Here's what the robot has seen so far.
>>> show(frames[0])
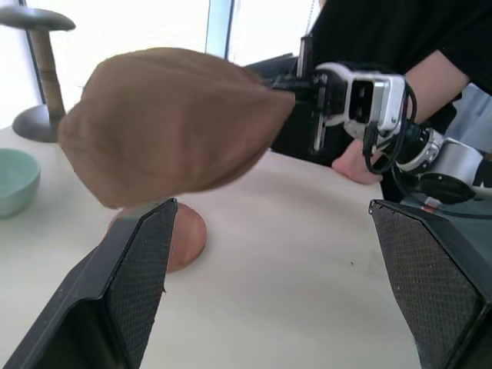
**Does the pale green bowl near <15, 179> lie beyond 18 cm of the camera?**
Yes

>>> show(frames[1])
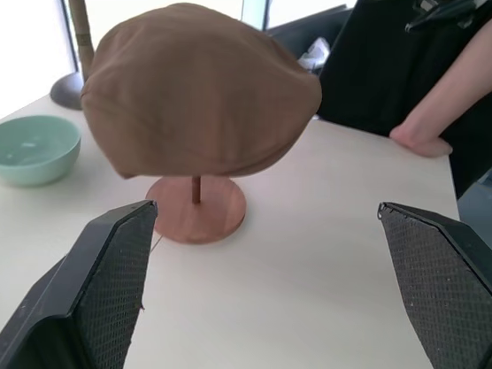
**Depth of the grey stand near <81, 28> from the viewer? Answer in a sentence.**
I'd say 62.7 cm.

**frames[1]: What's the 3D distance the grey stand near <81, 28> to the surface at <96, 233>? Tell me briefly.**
Just about 68.5 cm.

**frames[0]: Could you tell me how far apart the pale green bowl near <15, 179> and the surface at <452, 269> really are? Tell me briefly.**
Looks like 55.0 cm.

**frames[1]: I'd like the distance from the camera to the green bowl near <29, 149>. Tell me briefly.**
About 50.9 cm from the camera.

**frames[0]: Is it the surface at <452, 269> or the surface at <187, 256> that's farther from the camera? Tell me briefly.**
the surface at <187, 256>

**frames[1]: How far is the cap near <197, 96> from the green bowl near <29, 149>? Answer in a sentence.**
I'd say 35.9 cm.

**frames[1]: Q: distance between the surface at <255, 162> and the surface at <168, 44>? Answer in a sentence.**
The distance is about 12.3 cm.

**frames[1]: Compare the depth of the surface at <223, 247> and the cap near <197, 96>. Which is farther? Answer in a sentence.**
The surface at <223, 247> is farther.

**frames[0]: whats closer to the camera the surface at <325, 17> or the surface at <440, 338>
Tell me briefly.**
the surface at <440, 338>

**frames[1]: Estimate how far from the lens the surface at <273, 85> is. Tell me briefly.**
Roughly 30.1 cm.

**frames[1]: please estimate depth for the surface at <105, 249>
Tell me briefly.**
Roughly 6.8 cm.

